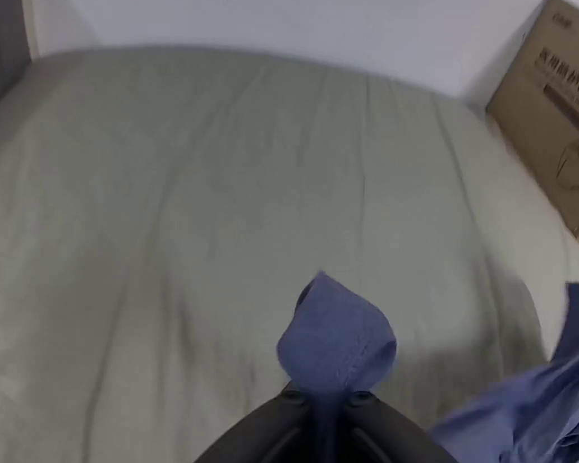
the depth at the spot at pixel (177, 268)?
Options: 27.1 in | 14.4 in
14.4 in
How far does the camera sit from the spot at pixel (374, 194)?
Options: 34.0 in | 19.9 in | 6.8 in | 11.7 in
19.9 in
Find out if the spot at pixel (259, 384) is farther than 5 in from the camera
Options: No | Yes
Yes
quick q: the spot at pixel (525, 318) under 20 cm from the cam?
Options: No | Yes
No
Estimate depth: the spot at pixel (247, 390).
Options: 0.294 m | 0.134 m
0.294 m
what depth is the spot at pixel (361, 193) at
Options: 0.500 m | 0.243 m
0.500 m
